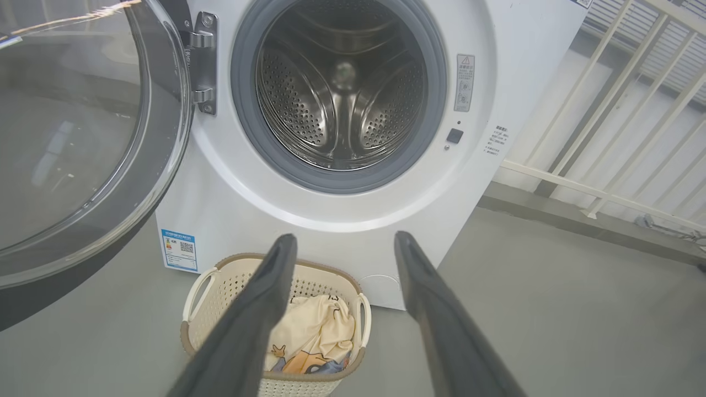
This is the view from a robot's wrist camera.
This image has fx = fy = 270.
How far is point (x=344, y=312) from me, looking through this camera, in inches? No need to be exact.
Approx. 19 in
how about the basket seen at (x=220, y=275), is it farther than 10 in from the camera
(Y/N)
Y
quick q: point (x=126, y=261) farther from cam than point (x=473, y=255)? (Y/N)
N
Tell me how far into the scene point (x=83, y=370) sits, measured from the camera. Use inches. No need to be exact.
Approx. 16 in
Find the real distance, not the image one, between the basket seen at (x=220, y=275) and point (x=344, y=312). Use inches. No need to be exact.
Approx. 9 in
